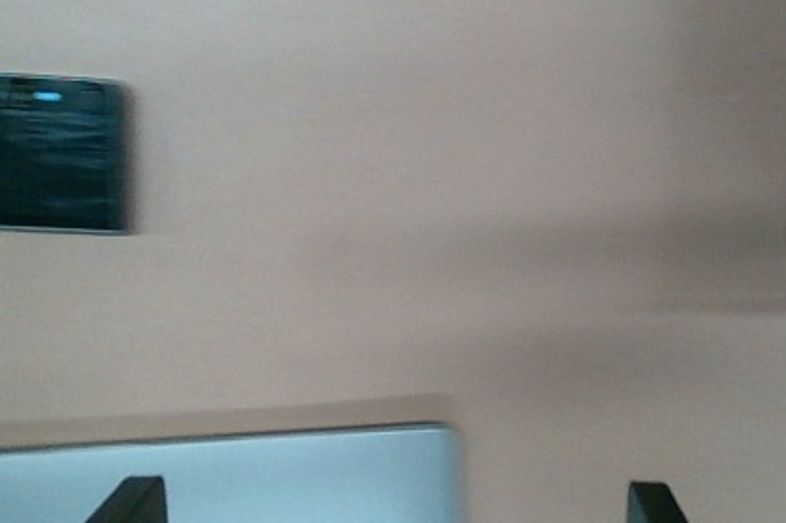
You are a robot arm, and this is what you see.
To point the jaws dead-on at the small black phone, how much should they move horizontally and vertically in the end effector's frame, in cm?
left 20.3 cm; up 7.8 cm
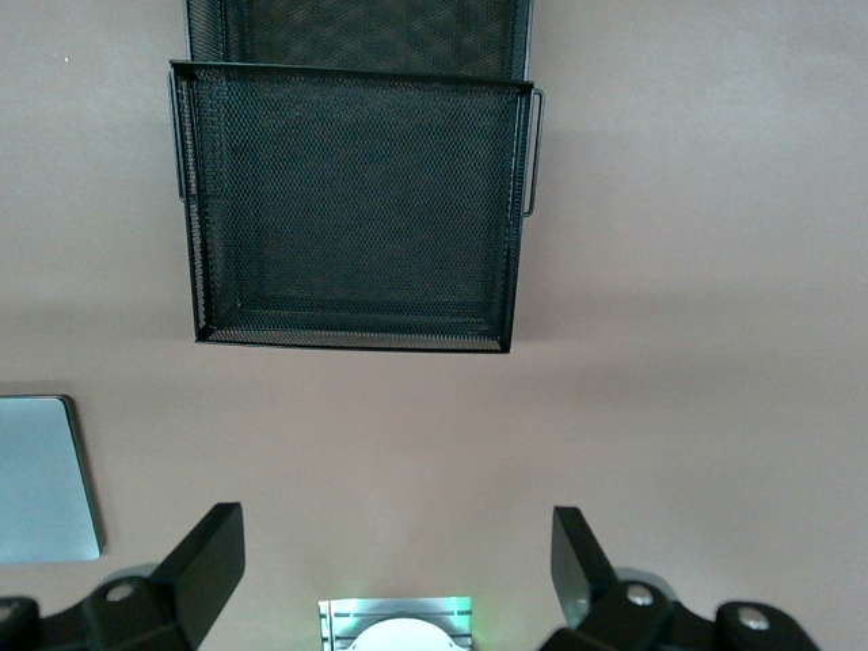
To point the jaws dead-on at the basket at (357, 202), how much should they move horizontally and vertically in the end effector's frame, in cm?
left 5.4 cm; up 13.2 cm
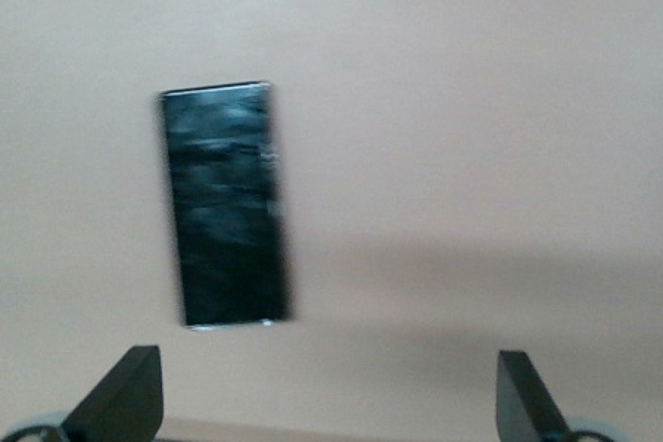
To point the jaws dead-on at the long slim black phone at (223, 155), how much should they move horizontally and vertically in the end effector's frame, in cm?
left 8.6 cm; up 3.6 cm
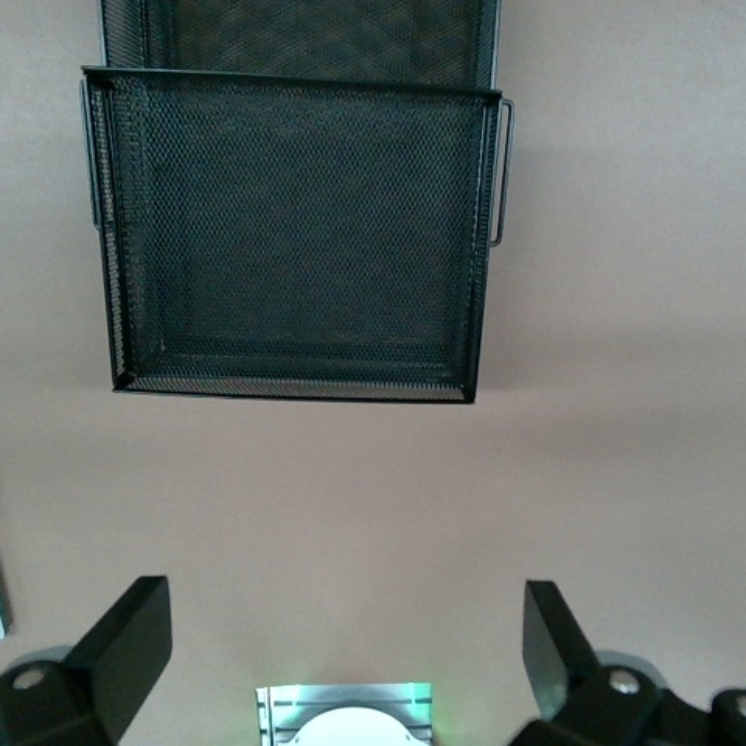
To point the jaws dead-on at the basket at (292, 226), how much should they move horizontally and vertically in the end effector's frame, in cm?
left 5.9 cm; up 13.6 cm
